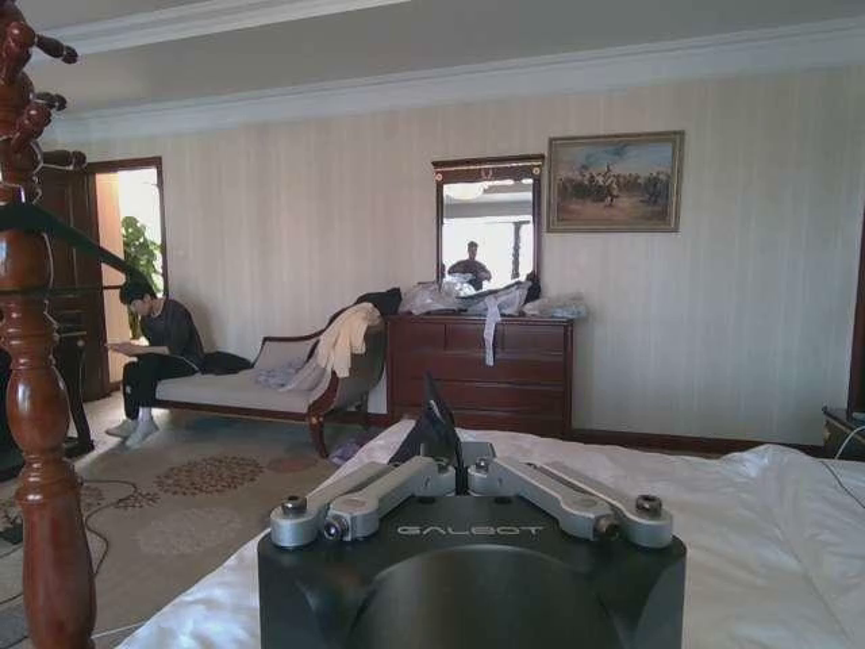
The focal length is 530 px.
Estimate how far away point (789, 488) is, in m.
1.233
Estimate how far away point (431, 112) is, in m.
3.681
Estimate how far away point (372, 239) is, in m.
3.918
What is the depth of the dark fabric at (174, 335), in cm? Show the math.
Real span ≈ 47.7 cm
Edges: (159, 315), (199, 366)
Span in the image = √((199 - 159)² + (366 - 315)²) = 65 px
Depth = focal length × real span / span in the image = 530 × 47.7 / 65 = 388.9 cm
